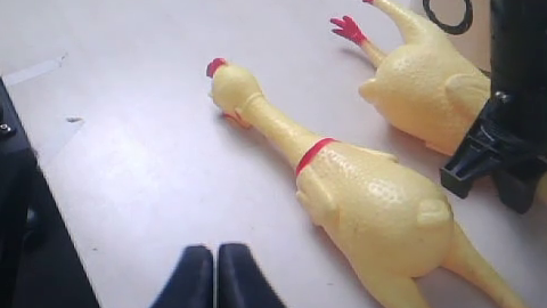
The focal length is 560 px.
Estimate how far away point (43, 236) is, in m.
0.551
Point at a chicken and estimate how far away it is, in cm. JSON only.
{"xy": [390, 218], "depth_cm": 39.3}
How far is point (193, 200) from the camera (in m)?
0.499
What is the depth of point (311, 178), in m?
0.449
